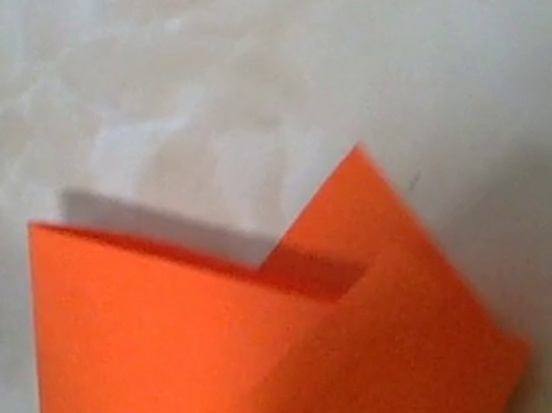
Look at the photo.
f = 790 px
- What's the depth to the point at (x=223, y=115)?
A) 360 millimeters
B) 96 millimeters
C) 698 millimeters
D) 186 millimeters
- B
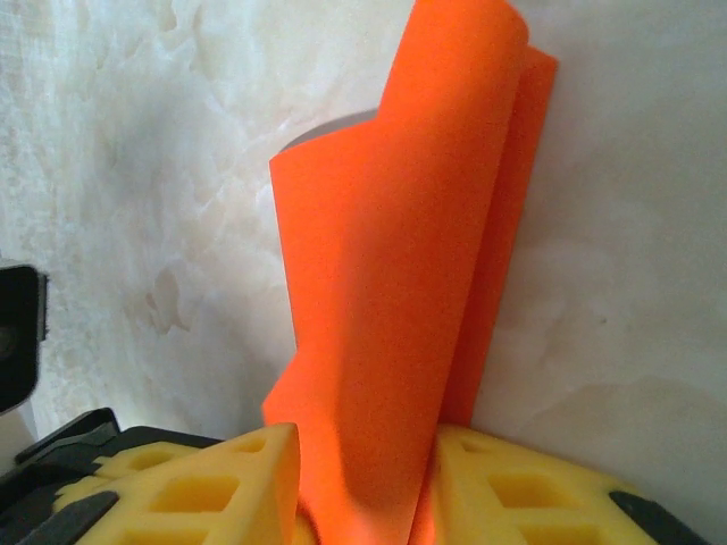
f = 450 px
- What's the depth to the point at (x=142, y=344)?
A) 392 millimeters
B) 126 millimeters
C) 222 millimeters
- C
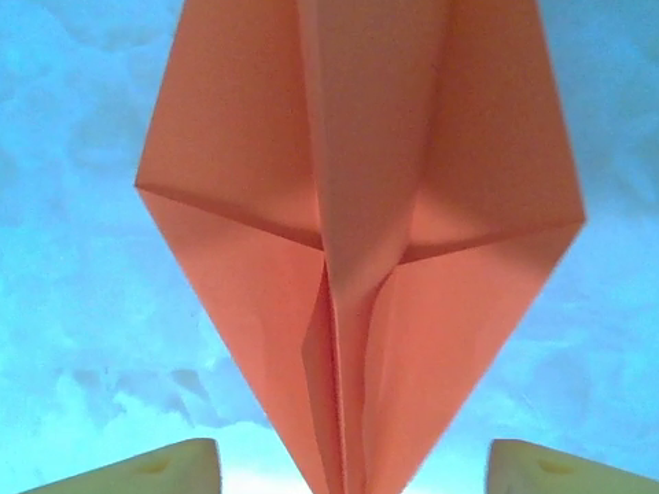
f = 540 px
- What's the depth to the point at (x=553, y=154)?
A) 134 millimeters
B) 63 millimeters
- A
